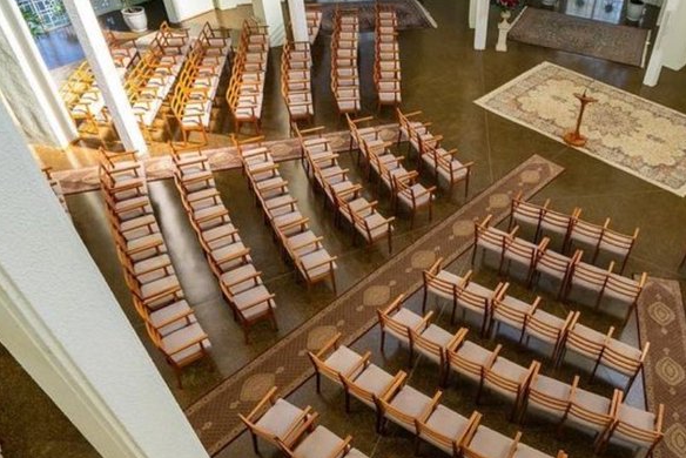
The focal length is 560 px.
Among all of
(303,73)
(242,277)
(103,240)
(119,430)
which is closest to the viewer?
(119,430)

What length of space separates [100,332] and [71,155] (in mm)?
8037

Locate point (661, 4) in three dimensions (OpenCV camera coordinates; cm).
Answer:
(791, -557, 1255)

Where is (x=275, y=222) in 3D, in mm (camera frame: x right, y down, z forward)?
(-750, -100, 6861)

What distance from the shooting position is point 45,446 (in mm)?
5455

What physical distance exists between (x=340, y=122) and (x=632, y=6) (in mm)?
8093

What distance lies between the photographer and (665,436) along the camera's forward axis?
4978 millimetres

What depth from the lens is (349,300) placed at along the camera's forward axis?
647cm

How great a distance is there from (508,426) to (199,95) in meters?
6.95

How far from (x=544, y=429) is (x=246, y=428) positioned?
9.07 feet

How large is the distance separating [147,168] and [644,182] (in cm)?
735

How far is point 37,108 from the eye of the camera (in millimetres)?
8907

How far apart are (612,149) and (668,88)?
8.63 feet

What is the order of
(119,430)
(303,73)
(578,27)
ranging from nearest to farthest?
(119,430), (303,73), (578,27)

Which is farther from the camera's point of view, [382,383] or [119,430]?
[382,383]

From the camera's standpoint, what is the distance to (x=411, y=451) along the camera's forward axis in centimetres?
509

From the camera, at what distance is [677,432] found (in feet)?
16.4

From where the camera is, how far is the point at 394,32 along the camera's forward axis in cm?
1063

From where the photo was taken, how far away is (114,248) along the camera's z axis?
24.7 ft

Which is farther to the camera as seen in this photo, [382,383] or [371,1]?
[371,1]

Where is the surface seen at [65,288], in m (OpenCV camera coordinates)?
(-0.77, 0.16, 1.73)

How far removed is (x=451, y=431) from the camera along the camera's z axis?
4.79m

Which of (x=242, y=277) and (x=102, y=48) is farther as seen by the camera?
(x=102, y=48)
